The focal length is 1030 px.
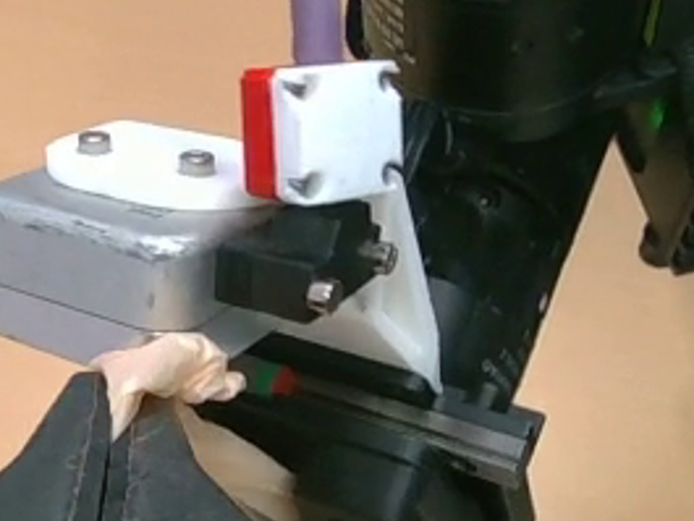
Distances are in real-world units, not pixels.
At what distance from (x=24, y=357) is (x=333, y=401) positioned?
349 mm

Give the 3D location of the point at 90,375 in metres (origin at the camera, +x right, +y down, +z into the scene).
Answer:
(-0.035, 0.016, 0.136)

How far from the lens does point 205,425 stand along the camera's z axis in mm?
190

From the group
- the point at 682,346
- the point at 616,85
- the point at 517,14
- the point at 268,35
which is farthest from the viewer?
the point at 268,35

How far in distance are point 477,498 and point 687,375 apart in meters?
0.36

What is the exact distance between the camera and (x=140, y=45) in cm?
61.1

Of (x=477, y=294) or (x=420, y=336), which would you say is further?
(x=477, y=294)

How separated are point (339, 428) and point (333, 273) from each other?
0.04 meters

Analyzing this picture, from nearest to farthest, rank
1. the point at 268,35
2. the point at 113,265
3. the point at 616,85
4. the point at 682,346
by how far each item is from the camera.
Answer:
the point at 113,265
the point at 616,85
the point at 682,346
the point at 268,35

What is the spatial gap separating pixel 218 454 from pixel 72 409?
0.07m

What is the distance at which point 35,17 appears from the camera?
0.61 metres

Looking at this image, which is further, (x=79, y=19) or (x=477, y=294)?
(x=79, y=19)

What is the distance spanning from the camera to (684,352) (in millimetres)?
551

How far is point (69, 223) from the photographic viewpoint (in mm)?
143

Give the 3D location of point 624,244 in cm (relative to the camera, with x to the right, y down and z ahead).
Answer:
(14.4, -0.8, 58.0)

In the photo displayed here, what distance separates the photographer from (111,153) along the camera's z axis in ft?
0.50

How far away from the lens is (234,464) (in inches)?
7.43

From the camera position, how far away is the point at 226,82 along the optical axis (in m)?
0.60

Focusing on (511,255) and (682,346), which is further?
(682,346)

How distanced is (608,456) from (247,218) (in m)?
0.40

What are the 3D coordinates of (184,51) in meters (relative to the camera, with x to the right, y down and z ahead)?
(-0.098, -0.126, 0.613)

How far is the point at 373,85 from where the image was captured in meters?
0.15

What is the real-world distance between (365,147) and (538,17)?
0.151 ft
